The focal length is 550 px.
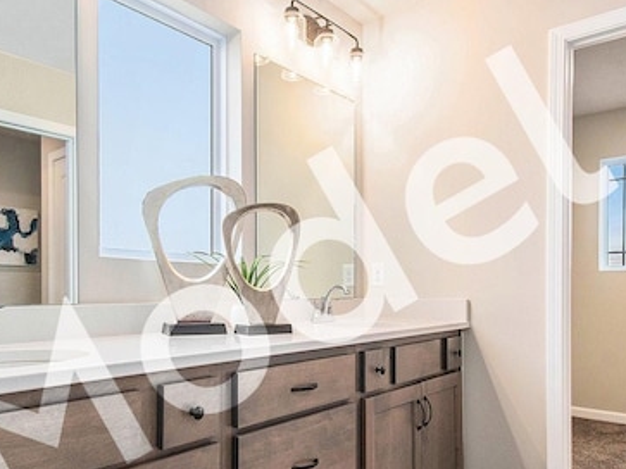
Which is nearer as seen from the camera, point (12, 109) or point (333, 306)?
point (12, 109)

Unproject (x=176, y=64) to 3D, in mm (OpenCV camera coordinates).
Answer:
(-530, -648, 2144)

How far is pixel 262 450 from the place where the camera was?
1375 mm

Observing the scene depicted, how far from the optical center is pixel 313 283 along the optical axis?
257 cm

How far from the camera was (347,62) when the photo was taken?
2.90 meters

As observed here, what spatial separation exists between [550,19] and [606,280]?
8.91 feet

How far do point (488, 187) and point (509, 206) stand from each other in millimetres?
127

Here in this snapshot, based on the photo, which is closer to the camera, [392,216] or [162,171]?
[162,171]

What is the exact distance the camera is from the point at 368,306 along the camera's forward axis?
9.24ft

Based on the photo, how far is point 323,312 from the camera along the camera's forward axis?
249 centimetres

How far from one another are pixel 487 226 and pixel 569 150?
0.44m

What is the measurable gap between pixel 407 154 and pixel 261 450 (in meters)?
1.81

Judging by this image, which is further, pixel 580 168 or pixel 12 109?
pixel 580 168

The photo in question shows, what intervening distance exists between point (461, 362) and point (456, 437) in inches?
12.9

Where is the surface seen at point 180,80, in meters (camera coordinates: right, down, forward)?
(-0.52, -0.59, 2.15)

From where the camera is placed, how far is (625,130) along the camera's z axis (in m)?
4.54

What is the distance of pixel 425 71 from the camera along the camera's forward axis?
2.79 metres

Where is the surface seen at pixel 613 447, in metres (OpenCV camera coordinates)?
(1.93, 1.39, 3.63)

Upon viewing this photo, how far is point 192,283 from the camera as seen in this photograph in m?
1.82

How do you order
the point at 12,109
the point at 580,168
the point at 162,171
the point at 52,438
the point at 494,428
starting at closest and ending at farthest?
the point at 52,438 → the point at 12,109 → the point at 162,171 → the point at 494,428 → the point at 580,168

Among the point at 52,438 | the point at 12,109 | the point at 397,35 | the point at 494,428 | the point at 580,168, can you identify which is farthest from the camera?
the point at 580,168

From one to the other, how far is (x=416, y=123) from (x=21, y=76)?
1.82m

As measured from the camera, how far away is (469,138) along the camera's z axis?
262cm
